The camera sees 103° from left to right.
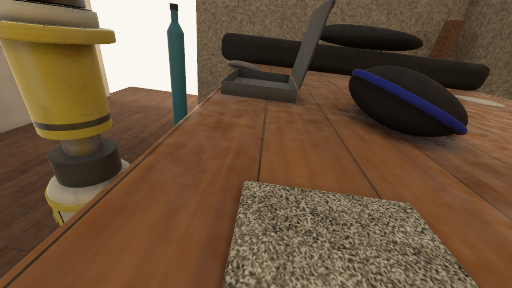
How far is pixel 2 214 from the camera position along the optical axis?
99.9 centimetres

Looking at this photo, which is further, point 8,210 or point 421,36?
point 421,36

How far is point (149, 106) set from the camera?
2.514 meters

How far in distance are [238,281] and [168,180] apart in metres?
0.131

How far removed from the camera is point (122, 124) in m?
2.001

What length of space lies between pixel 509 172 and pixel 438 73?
1.107 m

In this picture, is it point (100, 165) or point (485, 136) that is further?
point (485, 136)

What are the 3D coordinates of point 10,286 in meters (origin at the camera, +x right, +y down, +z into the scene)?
(-0.145, 0.084, 0.122)

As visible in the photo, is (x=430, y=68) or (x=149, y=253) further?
(x=430, y=68)

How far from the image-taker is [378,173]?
0.920 ft

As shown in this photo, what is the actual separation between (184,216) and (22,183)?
1.641 m

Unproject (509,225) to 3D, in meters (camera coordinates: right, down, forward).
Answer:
(0.267, 0.086, 0.217)

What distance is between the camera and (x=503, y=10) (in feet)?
5.148

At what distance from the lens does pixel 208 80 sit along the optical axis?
232.0cm

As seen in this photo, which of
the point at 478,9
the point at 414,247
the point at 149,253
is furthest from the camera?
the point at 478,9

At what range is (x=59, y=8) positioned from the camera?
278 mm

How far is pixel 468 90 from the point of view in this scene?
1.197m

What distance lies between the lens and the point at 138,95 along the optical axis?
2842mm

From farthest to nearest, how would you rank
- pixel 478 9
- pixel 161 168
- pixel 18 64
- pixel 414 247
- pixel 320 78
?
pixel 478 9 → pixel 320 78 → pixel 18 64 → pixel 161 168 → pixel 414 247

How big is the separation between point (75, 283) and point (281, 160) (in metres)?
0.222

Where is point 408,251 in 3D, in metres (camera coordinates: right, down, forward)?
(0.122, 0.086, 0.165)

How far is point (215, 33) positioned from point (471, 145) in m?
2.196

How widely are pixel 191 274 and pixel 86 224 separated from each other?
0.097m
